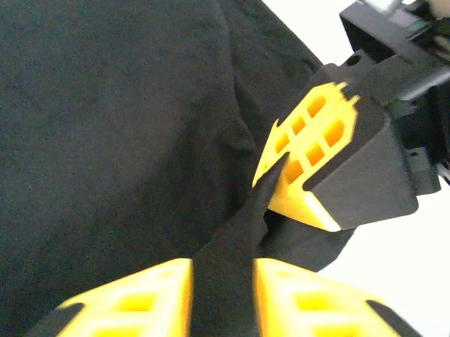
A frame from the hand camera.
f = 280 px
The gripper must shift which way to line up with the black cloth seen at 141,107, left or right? Left.
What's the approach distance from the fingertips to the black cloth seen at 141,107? 5.7 in.
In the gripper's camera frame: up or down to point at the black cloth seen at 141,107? Up.
